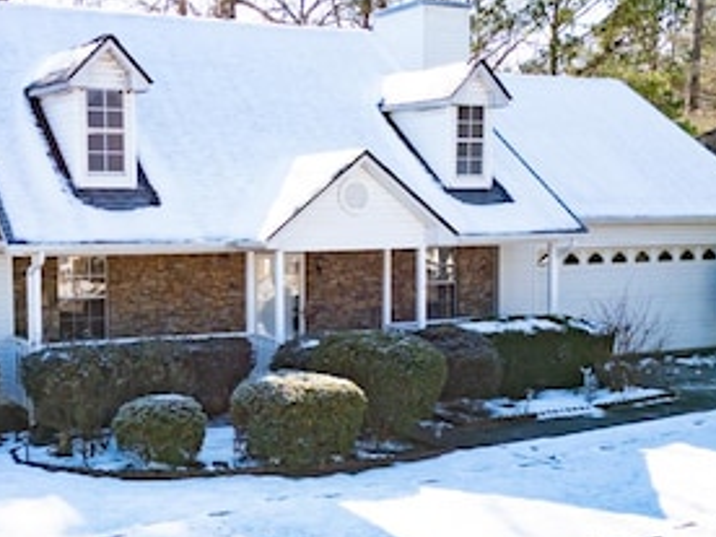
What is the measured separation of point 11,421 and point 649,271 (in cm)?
1247

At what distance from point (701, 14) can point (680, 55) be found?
2.66 meters

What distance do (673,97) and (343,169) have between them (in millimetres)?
17504

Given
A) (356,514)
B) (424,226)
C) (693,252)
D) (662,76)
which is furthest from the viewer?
(662,76)

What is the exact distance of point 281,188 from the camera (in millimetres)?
16440

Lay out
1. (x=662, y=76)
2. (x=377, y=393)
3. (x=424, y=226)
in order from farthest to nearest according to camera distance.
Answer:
(x=662, y=76) → (x=424, y=226) → (x=377, y=393)

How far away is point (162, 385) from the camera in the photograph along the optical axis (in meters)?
13.9

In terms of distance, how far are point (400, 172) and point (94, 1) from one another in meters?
14.3

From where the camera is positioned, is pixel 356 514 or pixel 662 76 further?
pixel 662 76

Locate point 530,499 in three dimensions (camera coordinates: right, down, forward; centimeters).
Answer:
(169, 229, 1086)

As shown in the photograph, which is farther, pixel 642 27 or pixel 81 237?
pixel 642 27

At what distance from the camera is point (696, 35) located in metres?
36.7

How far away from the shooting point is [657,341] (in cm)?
2123

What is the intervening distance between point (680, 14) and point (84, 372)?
2291cm

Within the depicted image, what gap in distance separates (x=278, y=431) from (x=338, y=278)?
5.60m

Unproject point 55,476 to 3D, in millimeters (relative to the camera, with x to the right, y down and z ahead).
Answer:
(-3274, 2249, 11508)

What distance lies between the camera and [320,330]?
17.1 m

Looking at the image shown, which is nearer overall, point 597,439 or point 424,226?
point 597,439

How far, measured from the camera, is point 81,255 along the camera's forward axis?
1499 cm

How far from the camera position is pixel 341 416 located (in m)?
12.4

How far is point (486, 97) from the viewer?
18707 mm

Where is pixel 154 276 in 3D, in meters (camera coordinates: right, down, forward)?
(-2.98, 0.12, 15.70)

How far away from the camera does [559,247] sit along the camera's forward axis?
62.4 ft
